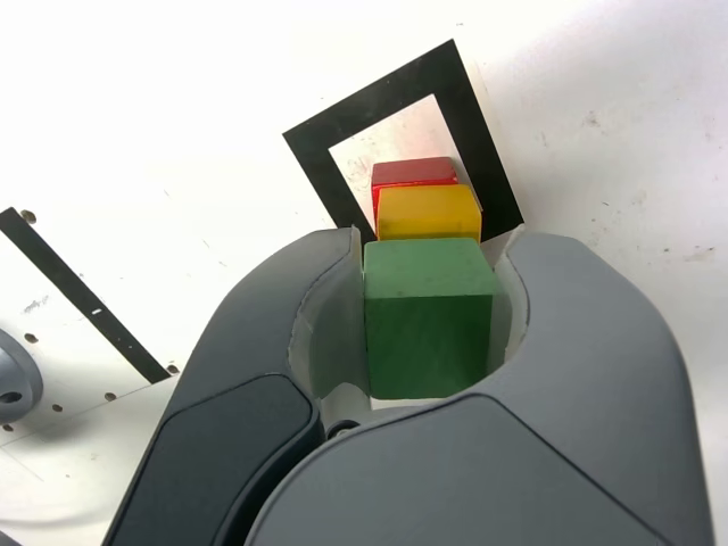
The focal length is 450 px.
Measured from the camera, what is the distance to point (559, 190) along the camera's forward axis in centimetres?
24.1

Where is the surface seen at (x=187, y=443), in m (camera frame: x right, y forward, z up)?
(-0.026, 0.066, -0.025)

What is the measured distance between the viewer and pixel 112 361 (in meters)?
0.32

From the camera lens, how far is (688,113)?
218 mm

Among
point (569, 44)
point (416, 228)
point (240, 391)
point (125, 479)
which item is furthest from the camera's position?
point (125, 479)

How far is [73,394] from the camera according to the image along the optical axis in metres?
0.34

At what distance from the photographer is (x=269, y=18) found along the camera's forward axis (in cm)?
21.0

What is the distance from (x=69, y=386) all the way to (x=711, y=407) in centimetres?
47.2

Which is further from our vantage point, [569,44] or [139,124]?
[139,124]

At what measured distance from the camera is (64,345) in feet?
1.05

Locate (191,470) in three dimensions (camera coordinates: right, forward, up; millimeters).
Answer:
(-24, 63, -28)

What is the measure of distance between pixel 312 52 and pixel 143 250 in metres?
0.16

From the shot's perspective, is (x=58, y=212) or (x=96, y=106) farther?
(x=58, y=212)

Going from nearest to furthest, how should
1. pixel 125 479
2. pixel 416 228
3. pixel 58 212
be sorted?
pixel 416 228 < pixel 58 212 < pixel 125 479

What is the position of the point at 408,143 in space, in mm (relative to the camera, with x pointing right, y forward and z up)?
(26, 234, 69)

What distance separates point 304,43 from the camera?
21.5 centimetres

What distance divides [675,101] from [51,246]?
0.36 m

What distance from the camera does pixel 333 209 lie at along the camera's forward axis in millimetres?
255

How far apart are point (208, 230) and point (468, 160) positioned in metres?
0.16

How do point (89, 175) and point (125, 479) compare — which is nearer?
point (89, 175)

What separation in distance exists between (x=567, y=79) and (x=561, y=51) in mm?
13

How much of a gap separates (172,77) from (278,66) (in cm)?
5.6

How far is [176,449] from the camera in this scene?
0.215 feet
